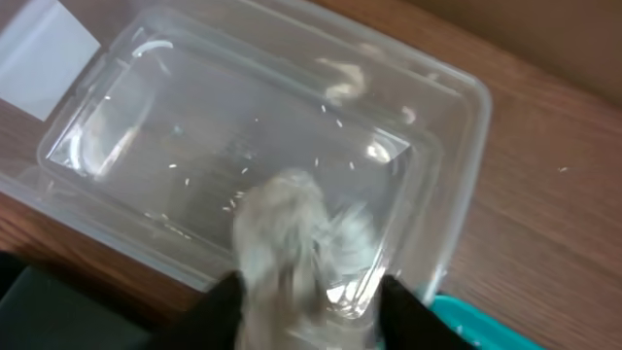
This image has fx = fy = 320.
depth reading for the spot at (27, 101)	241 mm
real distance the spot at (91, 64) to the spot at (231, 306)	314 mm
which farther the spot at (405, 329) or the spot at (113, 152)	the spot at (113, 152)
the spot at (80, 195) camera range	269 mm
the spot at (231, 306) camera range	81 mm
